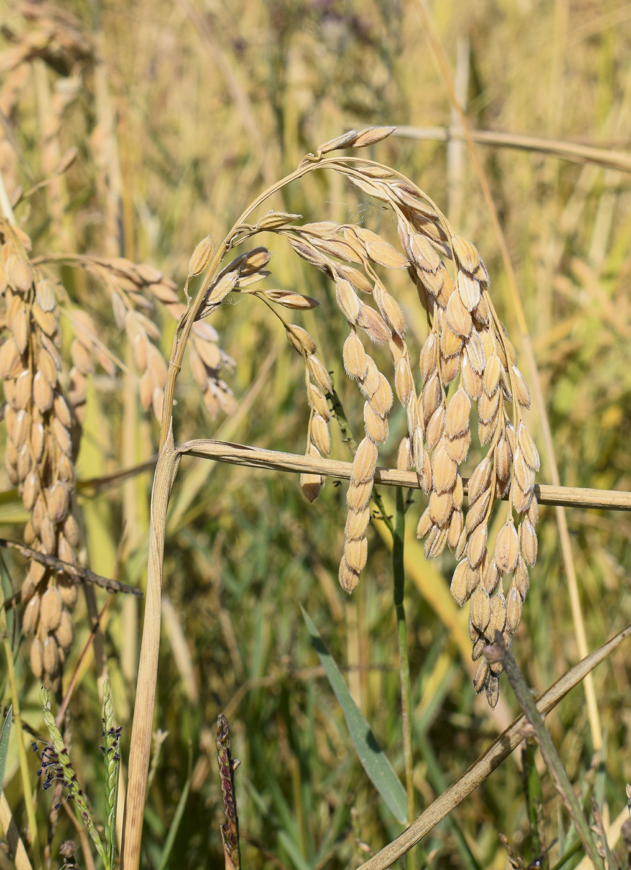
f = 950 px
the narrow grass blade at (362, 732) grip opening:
0.3 cm
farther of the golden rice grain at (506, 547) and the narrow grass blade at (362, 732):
the narrow grass blade
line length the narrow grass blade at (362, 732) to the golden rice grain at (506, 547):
4.6 cm
